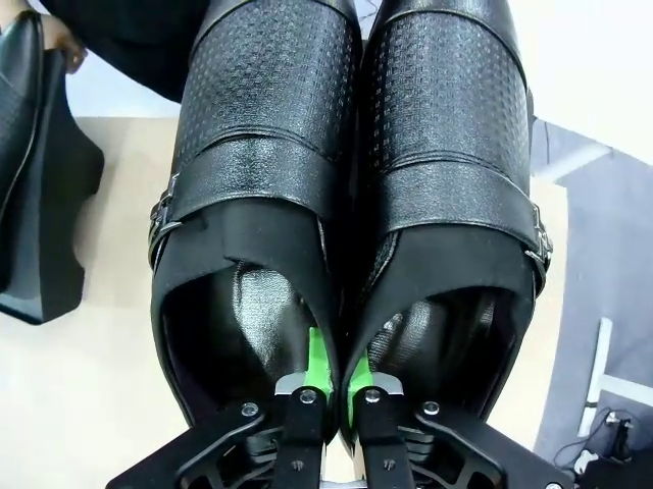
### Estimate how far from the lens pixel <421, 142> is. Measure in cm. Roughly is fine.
about 12 centimetres

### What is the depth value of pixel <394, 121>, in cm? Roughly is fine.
about 13 centimetres

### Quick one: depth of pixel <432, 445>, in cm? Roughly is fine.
about 9 centimetres

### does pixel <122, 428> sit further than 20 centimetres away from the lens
yes

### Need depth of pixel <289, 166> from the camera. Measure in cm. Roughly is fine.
about 12 centimetres

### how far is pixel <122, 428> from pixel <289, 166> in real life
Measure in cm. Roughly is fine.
about 34 centimetres

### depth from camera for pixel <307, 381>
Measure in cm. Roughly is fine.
about 11 centimetres

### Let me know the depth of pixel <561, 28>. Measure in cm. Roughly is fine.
about 35 centimetres

